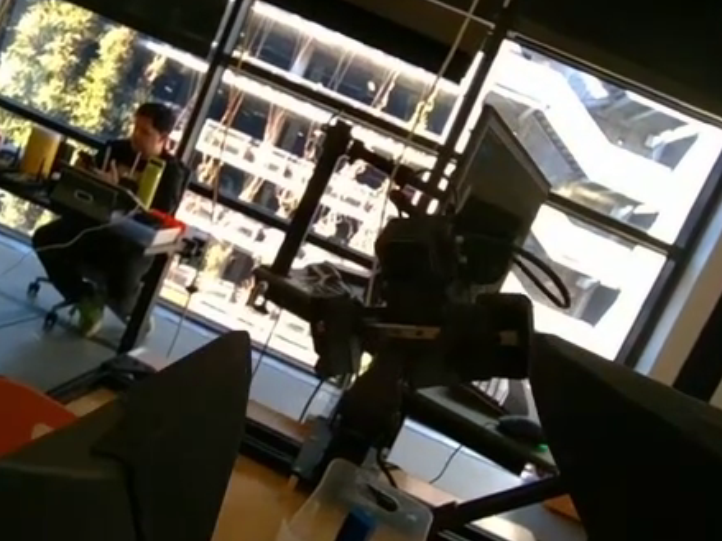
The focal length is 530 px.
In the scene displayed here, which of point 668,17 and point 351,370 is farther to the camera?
point 668,17

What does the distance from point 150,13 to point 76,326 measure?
2113 mm

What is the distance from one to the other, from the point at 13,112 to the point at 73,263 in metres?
1.729

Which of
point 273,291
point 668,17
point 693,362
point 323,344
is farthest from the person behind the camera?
point 668,17

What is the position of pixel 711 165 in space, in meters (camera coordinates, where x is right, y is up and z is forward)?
(2.259, 0.681, 3.483)

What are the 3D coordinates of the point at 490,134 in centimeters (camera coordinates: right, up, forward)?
(25.0, 26.5, 103.6)

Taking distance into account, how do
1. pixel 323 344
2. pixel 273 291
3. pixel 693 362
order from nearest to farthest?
pixel 323 344 → pixel 693 362 → pixel 273 291

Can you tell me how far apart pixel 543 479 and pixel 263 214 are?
9.859 feet

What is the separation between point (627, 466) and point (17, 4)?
459.2 centimetres

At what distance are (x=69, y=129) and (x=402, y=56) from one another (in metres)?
2.315

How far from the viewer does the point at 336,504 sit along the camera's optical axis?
65.7 centimetres

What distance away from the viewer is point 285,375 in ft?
11.021

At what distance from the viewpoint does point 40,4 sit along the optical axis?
350.9cm

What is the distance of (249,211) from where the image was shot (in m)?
3.552

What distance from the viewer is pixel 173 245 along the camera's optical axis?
2386 mm

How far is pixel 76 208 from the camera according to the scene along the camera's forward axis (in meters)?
2.108

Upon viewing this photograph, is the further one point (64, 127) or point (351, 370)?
point (64, 127)

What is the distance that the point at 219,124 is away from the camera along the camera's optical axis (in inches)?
139.10

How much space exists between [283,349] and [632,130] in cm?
270.4

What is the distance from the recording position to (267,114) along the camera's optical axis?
3516 mm

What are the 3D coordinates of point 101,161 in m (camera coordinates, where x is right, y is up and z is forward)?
(-1.184, 0.494, 2.363)

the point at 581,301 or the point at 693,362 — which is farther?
the point at 581,301

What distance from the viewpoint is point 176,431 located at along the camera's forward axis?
2.78 inches
